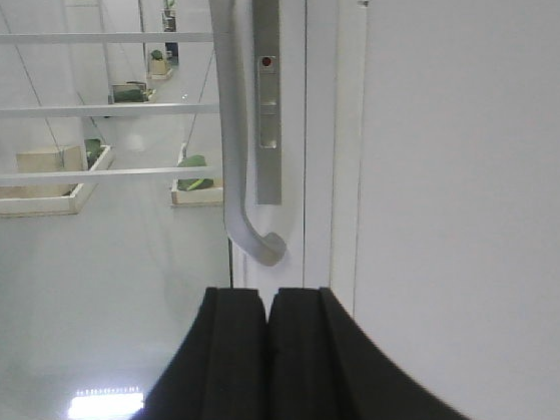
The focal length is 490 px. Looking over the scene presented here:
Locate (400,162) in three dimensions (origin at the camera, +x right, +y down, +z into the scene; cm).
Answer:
(12.5, -4.9, 51.8)

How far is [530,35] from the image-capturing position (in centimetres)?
46.6

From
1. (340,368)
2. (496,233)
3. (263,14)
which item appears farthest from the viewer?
(496,233)

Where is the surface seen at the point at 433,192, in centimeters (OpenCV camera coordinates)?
(16.0, -1.8, 52.4)

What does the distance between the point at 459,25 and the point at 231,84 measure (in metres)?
0.217

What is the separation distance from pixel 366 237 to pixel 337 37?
21.5 cm

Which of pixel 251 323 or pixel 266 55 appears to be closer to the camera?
pixel 251 323

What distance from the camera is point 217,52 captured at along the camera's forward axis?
0.427m

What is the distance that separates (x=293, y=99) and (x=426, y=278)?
25.8cm

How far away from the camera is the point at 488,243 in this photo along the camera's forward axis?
55.5 cm

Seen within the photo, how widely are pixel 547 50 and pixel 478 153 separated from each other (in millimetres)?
111

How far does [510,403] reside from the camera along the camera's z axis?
63.6cm

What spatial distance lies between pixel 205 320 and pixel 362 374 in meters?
0.032

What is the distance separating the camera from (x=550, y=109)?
488 millimetres

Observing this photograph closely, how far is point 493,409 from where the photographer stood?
0.638 metres

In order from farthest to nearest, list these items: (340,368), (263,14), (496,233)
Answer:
1. (496,233)
2. (263,14)
3. (340,368)

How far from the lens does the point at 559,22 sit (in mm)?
457

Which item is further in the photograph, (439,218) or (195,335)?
(439,218)

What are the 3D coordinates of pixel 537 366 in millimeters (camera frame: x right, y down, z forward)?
(307, 186, 612)

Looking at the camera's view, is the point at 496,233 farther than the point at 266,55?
Yes

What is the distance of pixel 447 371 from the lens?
59.3 cm

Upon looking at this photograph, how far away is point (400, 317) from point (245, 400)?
21.43 inches

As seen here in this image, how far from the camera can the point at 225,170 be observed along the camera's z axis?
46.1 cm
